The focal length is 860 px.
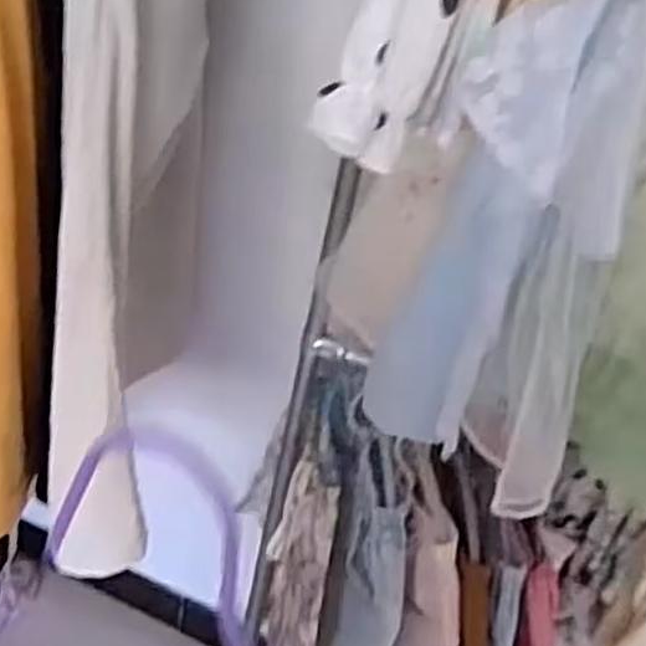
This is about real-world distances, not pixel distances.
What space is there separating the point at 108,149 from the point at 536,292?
0.364 metres

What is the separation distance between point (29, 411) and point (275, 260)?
2.198 feet

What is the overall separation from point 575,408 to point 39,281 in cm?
51.1

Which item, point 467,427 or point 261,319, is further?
point 261,319

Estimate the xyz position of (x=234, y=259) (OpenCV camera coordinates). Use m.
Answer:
(-0.157, -0.113, 1.498)

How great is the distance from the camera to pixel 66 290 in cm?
77.4

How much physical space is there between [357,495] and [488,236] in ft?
1.399

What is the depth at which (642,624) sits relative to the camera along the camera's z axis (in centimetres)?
89.9

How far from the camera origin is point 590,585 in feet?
3.214

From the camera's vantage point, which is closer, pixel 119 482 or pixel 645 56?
pixel 645 56

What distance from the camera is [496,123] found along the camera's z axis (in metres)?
0.639

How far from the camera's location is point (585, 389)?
69.5 centimetres

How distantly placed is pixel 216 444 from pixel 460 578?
75.8 centimetres

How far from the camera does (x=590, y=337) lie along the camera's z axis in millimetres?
678

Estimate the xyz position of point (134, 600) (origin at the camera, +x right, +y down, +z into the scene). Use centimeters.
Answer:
(-36.5, 53.1, 166.8)

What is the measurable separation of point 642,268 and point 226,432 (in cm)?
104.6

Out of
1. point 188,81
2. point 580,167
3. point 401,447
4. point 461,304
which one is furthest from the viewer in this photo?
point 401,447

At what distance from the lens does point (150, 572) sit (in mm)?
1614

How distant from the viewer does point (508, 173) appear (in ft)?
2.111

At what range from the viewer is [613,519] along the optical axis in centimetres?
94.5

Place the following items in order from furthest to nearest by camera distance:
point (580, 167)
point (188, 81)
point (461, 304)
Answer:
point (188, 81)
point (461, 304)
point (580, 167)

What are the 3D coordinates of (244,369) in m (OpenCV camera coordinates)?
(-0.145, 0.082, 1.558)

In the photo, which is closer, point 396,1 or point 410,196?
point 396,1
